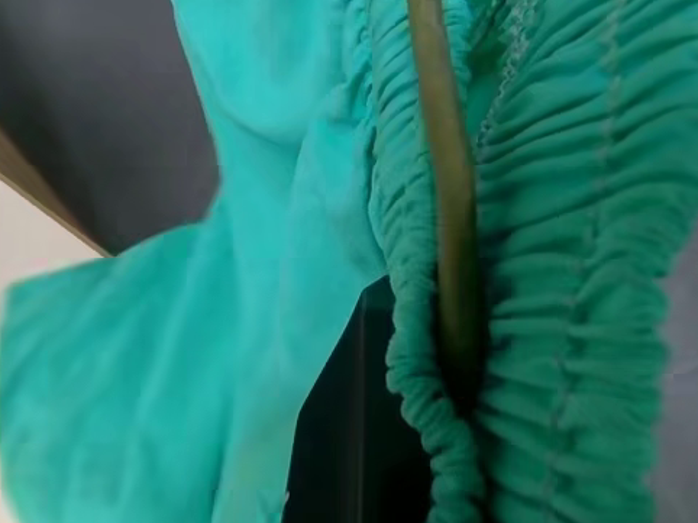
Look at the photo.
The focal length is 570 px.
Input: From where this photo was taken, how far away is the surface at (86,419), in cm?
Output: 21.8 cm
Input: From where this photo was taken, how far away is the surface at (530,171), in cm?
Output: 6.3 cm
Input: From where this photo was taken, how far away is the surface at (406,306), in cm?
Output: 6.4 cm
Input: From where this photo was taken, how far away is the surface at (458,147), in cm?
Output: 6.7 cm
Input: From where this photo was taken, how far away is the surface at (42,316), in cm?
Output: 24.4 cm
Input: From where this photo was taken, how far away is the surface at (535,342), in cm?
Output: 6.1 cm
